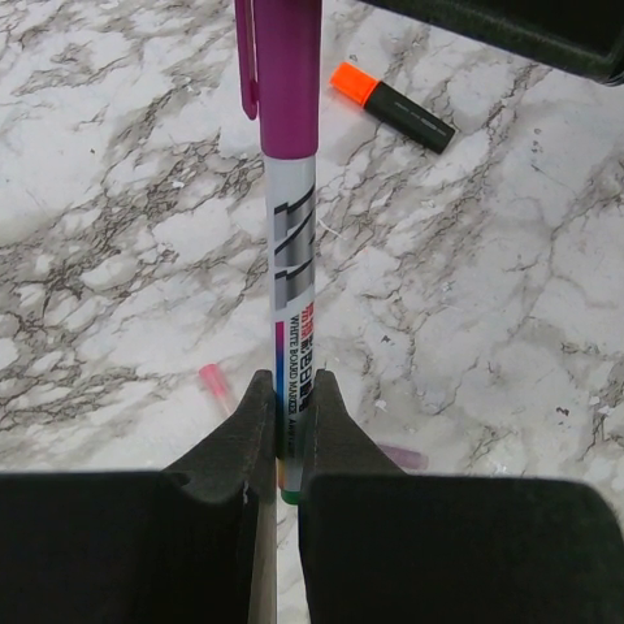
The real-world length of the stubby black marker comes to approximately 0.108 metres.
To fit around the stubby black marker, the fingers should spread 0.024 metres.
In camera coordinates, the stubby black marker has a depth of 0.405 metres.
